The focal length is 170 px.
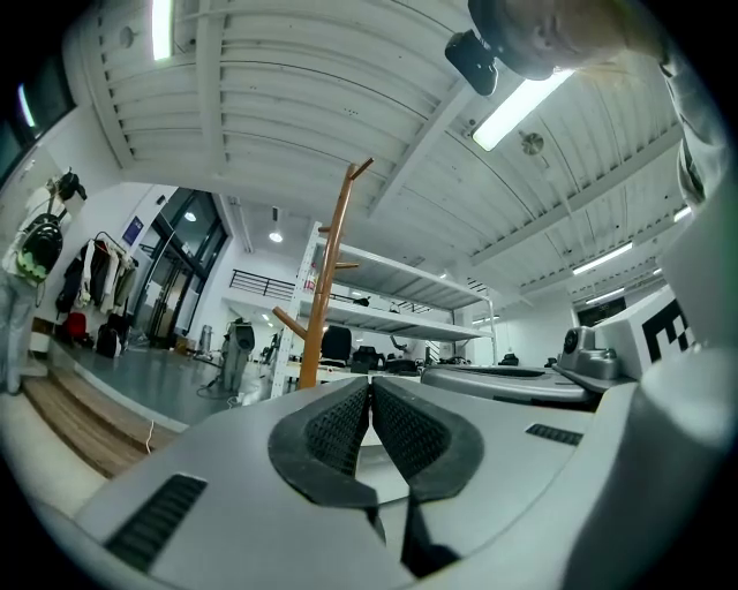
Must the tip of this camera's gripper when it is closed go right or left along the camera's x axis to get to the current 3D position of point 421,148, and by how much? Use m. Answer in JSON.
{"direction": "right", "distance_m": 0.443}

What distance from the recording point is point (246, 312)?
5511mm

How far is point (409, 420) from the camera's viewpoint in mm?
71

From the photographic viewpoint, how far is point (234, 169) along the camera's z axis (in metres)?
1.45

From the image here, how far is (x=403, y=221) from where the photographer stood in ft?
7.48

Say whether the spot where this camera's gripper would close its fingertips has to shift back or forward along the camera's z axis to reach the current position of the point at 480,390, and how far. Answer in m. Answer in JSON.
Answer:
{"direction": "back", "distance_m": 0.028}

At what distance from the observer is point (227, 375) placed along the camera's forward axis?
221.3cm

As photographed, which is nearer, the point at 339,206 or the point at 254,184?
the point at 339,206

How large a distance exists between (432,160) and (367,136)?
2.226 feet

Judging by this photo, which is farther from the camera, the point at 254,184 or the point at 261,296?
the point at 261,296

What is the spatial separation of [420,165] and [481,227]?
131.2 centimetres

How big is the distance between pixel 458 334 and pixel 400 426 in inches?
66.96

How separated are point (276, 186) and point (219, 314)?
6313 mm

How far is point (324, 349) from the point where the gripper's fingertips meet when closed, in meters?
2.39

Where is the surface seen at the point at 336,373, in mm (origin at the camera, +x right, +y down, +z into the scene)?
(-180, 434, 883)

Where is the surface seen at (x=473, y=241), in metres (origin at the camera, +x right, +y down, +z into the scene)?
(1.631, -0.826, 2.439)

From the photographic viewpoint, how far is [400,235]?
228.6 centimetres

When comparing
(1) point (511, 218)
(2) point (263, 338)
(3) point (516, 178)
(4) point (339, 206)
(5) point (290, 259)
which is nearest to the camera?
(4) point (339, 206)

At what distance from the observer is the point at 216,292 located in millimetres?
5047

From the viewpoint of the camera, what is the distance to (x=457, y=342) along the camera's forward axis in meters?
2.08

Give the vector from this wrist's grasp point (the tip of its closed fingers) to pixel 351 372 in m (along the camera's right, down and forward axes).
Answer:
(-0.115, 0.412, 0.857)

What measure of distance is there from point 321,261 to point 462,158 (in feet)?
5.54

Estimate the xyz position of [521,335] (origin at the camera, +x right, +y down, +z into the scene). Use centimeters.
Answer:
(457.8, 126.9, 418.0)

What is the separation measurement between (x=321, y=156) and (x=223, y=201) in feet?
14.28

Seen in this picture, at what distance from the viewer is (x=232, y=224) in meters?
4.70

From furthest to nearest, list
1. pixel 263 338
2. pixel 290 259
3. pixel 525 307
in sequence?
1. pixel 290 259
2. pixel 263 338
3. pixel 525 307

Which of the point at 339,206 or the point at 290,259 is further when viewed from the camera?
the point at 290,259
